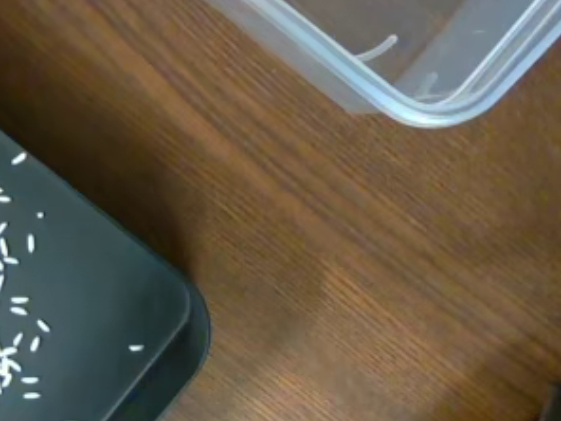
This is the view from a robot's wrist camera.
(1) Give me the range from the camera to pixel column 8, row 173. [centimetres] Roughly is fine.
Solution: ~24 cm.
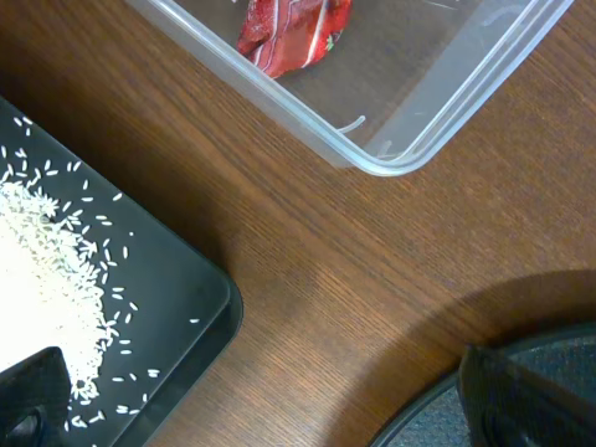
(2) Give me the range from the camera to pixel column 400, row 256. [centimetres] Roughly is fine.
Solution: ~26 cm.
